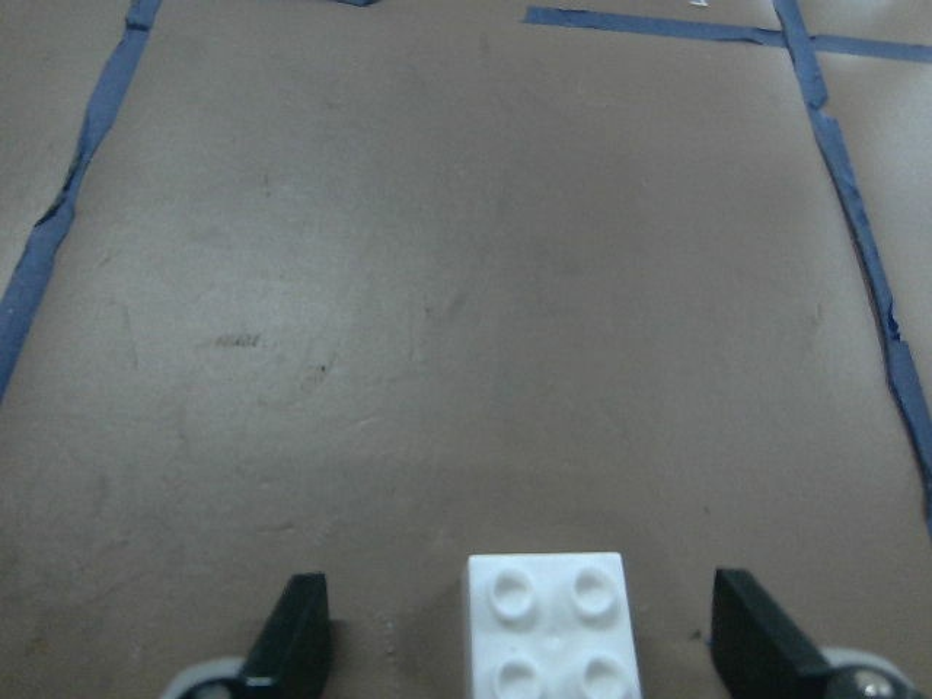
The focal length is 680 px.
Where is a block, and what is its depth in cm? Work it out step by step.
Position in the image: (548, 619)
Edges: (465, 626), (631, 626)
Size in pixels = 631 - 465 = 166 px
True size ≈ 3.2 cm
Distance = focal length × true size / size in pixels = 680 × 3.2 / 166 = 13.1 cm
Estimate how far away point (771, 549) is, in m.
0.163
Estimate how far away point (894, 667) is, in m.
0.152
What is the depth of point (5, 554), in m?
0.148
